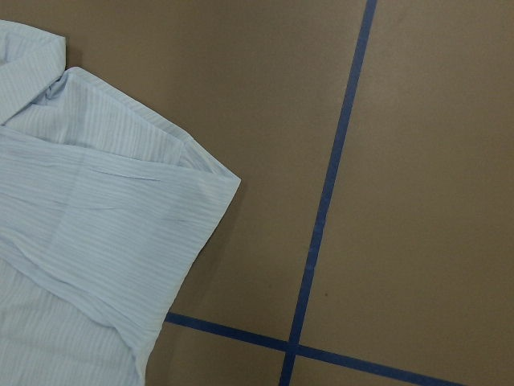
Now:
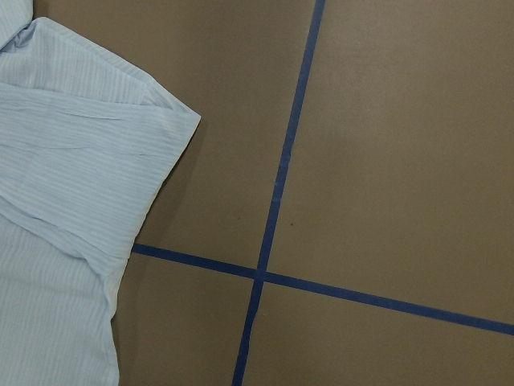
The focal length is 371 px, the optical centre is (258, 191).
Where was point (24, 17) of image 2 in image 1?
[56, 69]
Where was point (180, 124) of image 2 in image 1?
[219, 188]
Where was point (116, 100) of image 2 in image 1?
[152, 159]
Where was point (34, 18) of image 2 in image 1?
[66, 68]
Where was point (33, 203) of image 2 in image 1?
[61, 266]
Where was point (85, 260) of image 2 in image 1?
[115, 330]
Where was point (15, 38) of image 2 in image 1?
[47, 90]
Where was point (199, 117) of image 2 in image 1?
[239, 180]
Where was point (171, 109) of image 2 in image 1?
[210, 172]
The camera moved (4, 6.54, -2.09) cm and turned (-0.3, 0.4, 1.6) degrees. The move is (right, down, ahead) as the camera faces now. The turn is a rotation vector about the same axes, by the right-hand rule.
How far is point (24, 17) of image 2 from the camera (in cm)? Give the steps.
Match in image 1: (56, 69)
Lens distortion: small
Without the rotation = (56, 69) rotated by (0.3, -0.4, -1.6) degrees = (49, 72)
Parallax in y = 72 - 17 = 55 px
Pixels from centre = 72 - 191 = -119 px
Depth = (focal length * move down - pixels from centre * move ahead) / parallax = (371 * 6.54 - (-119) * (-2.09)) / 55 = (2426.34 - 248.71) / 55 = 2177.63 / 55 = 39.6 cm
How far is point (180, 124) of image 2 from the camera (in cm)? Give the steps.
Match in image 1: (219, 188)
Lens distortion: small
Without the rotation = (219, 188) rotated by (0.3, -0.4, -1.6) degrees = (216, 187)
Parallax in y = 187 - 124 = 63 px
Pixels from centre = 187 - 191 = -4 px
Depth = (focal length * move down - pixels from centre * move ahead) / parallax = (371 * 6.54 - (-4) * (-2.09)) / 63 = (2426.34 - 8.36) / 63 = 2417.98 / 63 = 38.4 cm
